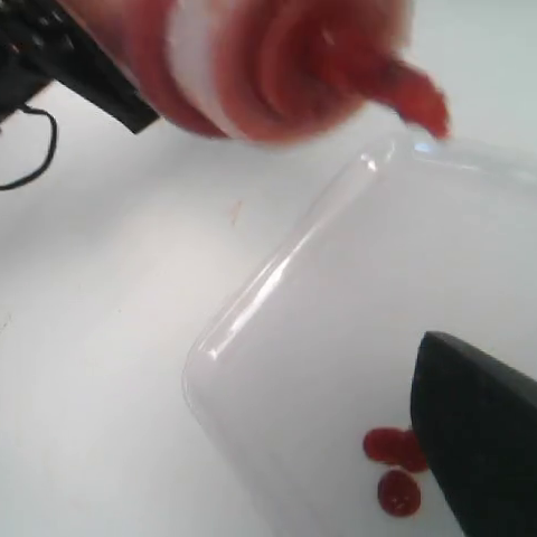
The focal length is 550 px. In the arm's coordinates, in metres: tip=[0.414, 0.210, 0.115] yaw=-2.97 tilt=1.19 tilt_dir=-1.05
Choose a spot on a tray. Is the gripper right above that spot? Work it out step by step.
Tray: at (328, 291)
Going straight down, the gripper lands at: (435, 532)
Offset right in the image ≈ -0.024 m
Offset up in the image ≈ 0.120 m
Image right, in the arm's axes = (cos(yaw), sin(yaw)) = (cos(-2.97), sin(-2.97)) = (-0.985, -0.171)
Image up, in the arm's axes = (-sin(yaw), cos(yaw)) = (0.171, -0.985)
Move = offset right · image right + offset up · image up = -0.024 · (-0.985, -0.171) + 0.120 · (0.171, -0.985) = (0.044, -0.114) m
Target = tip + move = (0.414, 0.210) + (0.044, -0.114) = (0.458, 0.096) m
Length of the move = √(0.044² + (-0.114)²) = 0.122 m
Lined up (within 0.02 m)? 0.122 ≥ 0.02, so no
